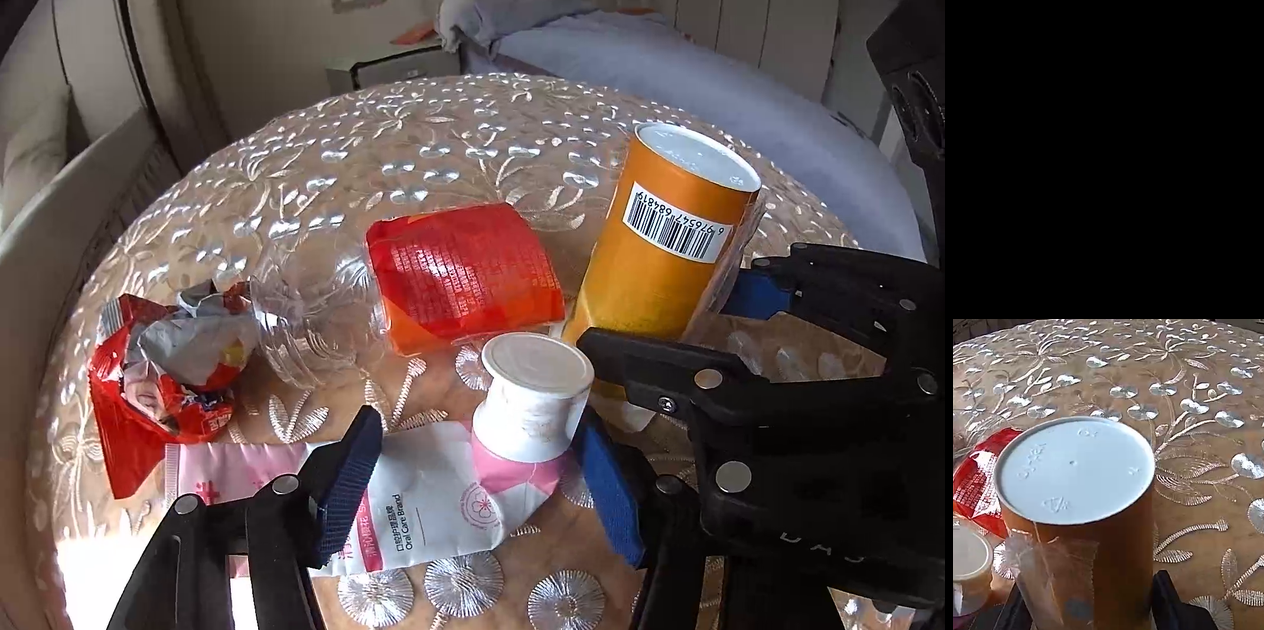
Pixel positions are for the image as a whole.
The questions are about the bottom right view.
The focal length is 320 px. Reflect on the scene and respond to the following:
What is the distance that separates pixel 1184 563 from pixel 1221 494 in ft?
0.175

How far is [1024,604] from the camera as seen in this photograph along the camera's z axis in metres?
0.092

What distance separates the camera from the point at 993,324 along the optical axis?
816 mm

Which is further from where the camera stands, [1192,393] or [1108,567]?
[1192,393]

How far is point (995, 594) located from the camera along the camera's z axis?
0.133 metres

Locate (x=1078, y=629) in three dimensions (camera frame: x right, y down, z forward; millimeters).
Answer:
(-9, 46, 88)

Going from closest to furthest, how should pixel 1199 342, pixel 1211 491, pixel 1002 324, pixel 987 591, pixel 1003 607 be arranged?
1. pixel 1003 607
2. pixel 987 591
3. pixel 1211 491
4. pixel 1199 342
5. pixel 1002 324

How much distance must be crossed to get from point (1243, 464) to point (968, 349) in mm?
403

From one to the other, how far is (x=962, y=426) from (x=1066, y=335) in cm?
22.8

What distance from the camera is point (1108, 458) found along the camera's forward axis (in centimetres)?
7.6

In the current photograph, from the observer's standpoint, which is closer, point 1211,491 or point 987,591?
point 987,591

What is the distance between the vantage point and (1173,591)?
100mm

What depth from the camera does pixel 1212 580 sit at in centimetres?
13.9

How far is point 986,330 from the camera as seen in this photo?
782 mm

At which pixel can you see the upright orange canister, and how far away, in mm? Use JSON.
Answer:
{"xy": [1089, 537], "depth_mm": 66}

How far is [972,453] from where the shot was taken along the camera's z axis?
0.498 feet

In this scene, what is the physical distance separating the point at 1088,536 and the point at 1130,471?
0.058ft

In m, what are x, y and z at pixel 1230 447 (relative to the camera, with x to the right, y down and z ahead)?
(0.084, -0.020, 0.211)
